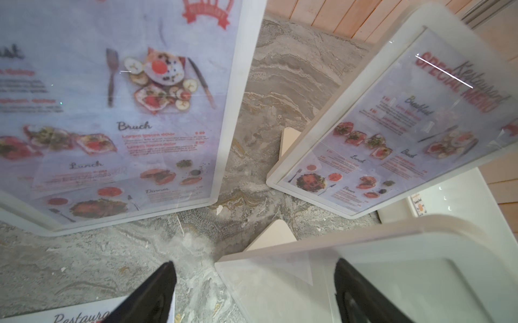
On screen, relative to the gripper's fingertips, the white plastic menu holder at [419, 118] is higher.
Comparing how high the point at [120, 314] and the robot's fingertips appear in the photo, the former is lower.
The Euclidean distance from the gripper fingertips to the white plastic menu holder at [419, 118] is 17.9 centimeters.
